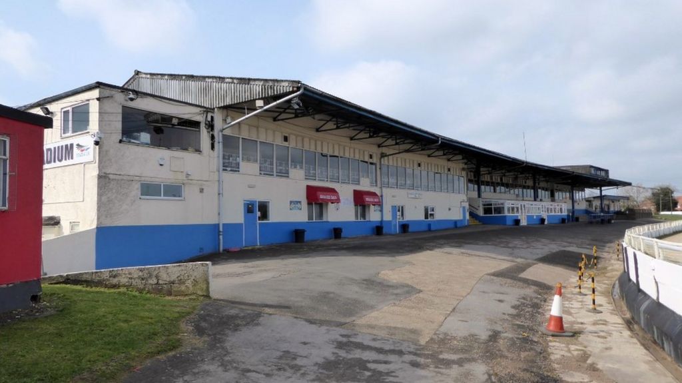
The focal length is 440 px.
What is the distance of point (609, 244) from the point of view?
30.7 metres

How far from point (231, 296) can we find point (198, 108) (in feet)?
38.8

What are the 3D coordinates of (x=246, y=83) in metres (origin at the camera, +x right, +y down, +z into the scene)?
(-4.31, -4.90, 19.89)

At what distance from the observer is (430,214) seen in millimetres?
37594

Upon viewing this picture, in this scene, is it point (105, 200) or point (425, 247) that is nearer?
point (105, 200)

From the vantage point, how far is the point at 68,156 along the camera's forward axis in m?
16.3

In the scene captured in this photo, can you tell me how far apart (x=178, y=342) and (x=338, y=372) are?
241cm

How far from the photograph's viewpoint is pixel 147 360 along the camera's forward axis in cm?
564

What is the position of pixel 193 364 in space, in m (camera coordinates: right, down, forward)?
(-1.92, 2.24, 5.70)

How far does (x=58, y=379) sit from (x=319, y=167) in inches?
871

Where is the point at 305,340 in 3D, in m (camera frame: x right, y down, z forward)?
(-0.58, 2.40, 7.09)

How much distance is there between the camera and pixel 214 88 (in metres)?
20.7

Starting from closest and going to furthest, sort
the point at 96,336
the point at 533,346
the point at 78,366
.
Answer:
1. the point at 78,366
2. the point at 96,336
3. the point at 533,346

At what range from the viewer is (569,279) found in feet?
55.1

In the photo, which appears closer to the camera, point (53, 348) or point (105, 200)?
point (53, 348)

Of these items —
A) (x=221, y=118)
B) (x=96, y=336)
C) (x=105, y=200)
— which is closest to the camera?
(x=96, y=336)

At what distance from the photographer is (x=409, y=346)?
7.12m

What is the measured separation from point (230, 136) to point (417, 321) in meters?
14.7

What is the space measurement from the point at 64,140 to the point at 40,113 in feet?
7.47

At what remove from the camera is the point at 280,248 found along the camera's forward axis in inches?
816

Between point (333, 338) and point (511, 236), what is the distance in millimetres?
26365

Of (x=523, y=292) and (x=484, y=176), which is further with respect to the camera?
(x=484, y=176)

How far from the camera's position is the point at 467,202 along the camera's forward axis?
45.5 meters
